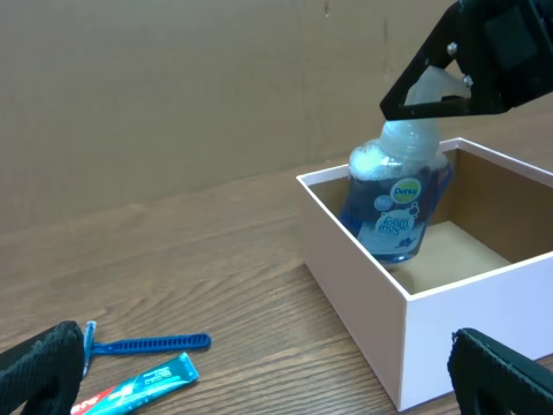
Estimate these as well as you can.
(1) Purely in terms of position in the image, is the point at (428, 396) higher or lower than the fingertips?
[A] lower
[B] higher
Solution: A
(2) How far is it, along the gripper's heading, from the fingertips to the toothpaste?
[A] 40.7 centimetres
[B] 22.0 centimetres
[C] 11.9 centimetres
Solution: C
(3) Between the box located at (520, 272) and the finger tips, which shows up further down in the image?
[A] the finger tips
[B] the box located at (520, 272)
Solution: A
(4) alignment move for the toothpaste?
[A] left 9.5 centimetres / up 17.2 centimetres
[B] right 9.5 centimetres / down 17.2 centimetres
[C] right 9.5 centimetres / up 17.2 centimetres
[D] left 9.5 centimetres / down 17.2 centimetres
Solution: D
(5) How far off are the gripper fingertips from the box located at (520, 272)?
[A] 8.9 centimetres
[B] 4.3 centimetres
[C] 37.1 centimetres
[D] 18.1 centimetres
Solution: D
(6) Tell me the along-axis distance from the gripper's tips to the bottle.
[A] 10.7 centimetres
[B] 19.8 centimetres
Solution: B
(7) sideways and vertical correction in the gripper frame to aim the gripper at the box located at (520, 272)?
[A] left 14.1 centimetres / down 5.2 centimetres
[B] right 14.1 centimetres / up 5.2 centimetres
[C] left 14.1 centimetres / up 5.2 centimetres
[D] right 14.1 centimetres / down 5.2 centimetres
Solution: D
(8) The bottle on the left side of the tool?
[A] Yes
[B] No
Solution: B
